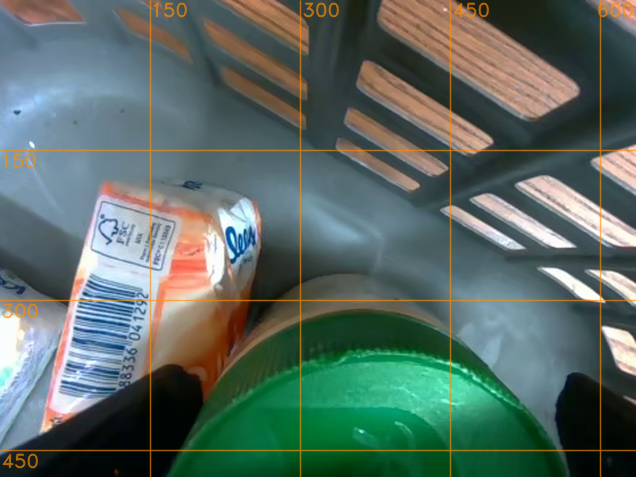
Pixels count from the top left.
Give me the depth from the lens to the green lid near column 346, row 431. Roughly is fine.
About 0.06 m.
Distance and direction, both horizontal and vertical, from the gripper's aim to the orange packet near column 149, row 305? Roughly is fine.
Adjust 0.05 m left and 0.02 m up.
